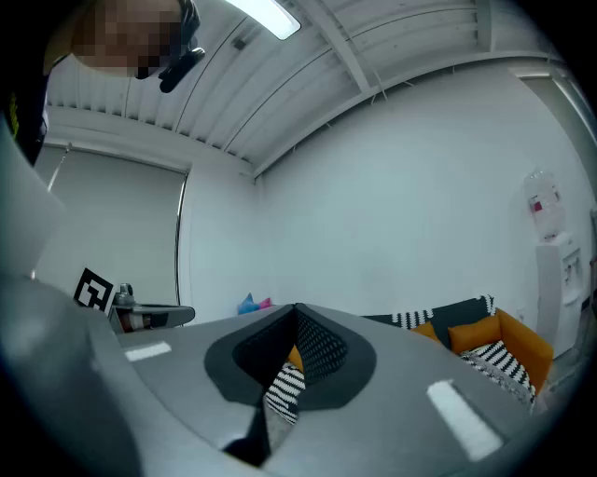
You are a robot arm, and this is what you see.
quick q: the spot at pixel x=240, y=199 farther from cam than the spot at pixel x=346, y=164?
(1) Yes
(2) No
1
